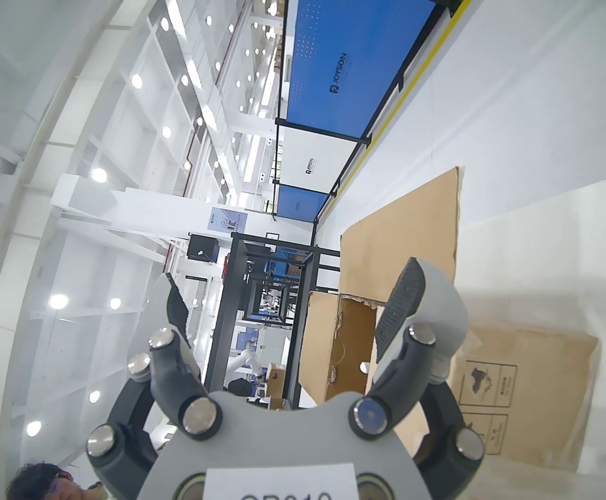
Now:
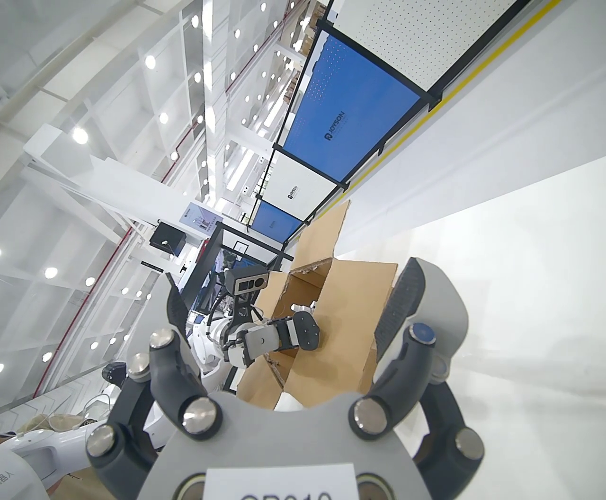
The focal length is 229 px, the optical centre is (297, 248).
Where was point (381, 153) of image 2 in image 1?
[402, 87]
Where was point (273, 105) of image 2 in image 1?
[265, 81]
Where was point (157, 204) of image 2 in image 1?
[183, 218]
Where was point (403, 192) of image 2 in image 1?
[447, 129]
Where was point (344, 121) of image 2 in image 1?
[349, 66]
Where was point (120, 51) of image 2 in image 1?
[101, 79]
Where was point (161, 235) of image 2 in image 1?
[195, 247]
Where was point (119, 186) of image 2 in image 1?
[146, 212]
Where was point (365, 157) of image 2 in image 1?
[384, 99]
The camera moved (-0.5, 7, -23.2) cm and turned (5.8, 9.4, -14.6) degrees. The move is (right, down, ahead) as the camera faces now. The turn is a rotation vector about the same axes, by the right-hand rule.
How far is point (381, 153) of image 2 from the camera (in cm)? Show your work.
In image 1: (402, 87)
Lens distortion: too large to triangulate
Depth ~ 250.1 cm
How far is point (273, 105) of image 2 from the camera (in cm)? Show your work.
In image 1: (265, 81)
Lens distortion: too large to triangulate
Depth ~ 610.1 cm
